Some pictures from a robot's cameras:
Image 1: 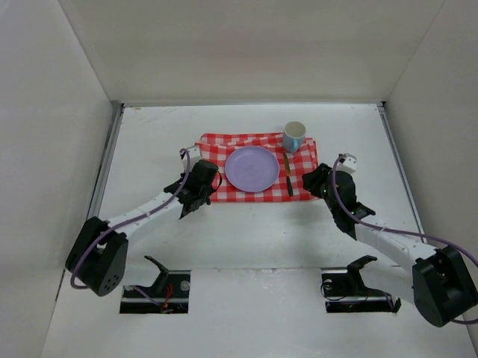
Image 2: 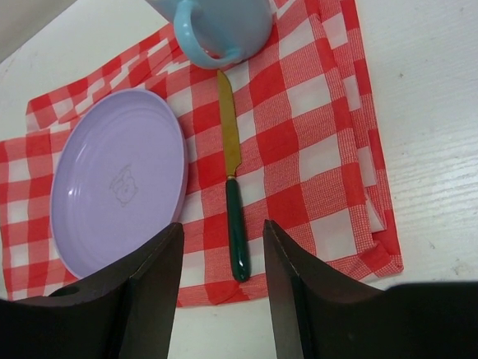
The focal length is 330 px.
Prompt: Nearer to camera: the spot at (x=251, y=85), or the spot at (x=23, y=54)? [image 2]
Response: the spot at (x=251, y=85)

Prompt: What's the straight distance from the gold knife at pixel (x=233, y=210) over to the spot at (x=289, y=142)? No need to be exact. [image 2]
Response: about 68mm

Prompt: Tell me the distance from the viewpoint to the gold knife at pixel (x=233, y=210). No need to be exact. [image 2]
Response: about 256mm

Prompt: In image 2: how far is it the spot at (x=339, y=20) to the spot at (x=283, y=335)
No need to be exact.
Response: about 246mm

